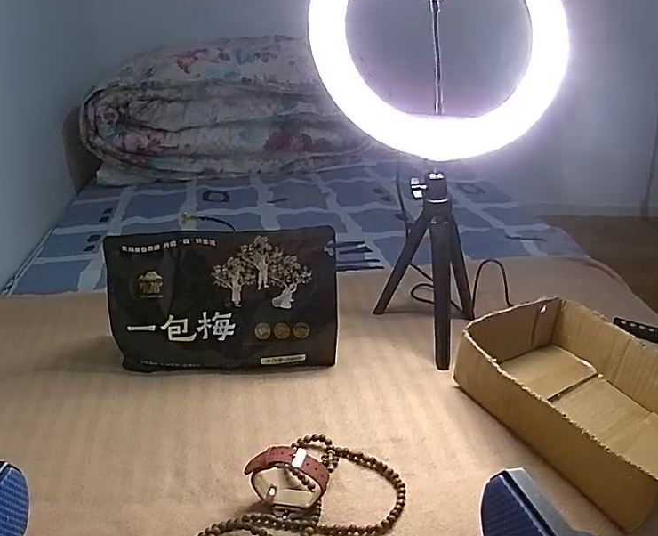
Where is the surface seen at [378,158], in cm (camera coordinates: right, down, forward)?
(13.7, -29.4, 145.7)

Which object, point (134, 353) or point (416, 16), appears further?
point (134, 353)

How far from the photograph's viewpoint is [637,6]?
1747 millimetres

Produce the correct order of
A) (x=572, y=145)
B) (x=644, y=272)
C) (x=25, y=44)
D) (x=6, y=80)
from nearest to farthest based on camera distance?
(x=6, y=80) < (x=25, y=44) < (x=644, y=272) < (x=572, y=145)

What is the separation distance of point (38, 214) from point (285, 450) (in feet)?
2.706

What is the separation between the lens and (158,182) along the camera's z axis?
123.6cm

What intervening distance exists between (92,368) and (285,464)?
0.286 meters

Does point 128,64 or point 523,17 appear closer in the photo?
point 523,17

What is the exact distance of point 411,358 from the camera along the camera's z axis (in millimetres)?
587

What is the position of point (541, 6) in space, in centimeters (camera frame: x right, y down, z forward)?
(21.6, -25.8, 47.1)

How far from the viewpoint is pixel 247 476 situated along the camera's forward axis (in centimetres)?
42.0

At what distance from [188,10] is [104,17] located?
0.856 feet

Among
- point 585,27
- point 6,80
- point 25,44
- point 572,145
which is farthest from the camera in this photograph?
point 572,145

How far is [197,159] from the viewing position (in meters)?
1.244

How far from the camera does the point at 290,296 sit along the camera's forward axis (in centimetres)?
54.4

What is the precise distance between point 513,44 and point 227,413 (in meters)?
0.456

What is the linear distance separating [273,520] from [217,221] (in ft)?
2.291

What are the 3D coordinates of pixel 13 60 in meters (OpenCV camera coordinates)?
(-0.558, -0.397, 0.830)

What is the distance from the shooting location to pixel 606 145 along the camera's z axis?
77.81 inches

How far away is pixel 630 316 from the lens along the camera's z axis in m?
0.689

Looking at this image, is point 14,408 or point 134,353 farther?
point 134,353

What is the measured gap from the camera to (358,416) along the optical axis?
0.496 meters

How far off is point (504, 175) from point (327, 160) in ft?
3.015
